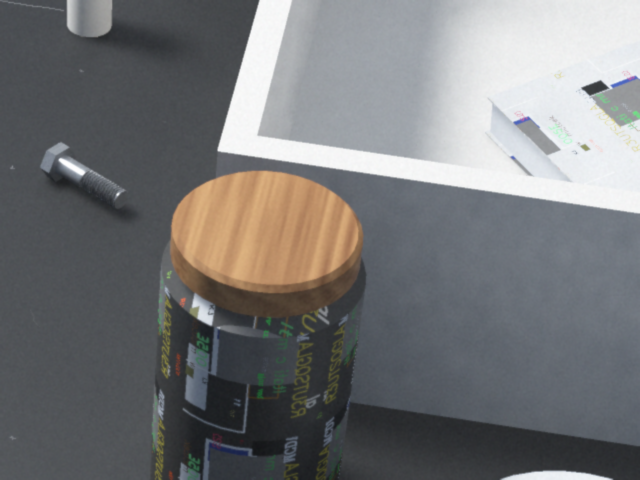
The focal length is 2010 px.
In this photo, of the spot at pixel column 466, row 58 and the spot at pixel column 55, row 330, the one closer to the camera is the spot at pixel column 55, row 330.
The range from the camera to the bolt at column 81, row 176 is 93 centimeters.
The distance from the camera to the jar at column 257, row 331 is 70 centimeters.
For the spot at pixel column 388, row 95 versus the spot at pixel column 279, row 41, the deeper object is the spot at pixel column 388, row 95.
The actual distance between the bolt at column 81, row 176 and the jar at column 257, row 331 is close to 26 centimeters.
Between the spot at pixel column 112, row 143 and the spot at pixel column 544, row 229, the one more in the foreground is the spot at pixel column 544, row 229.
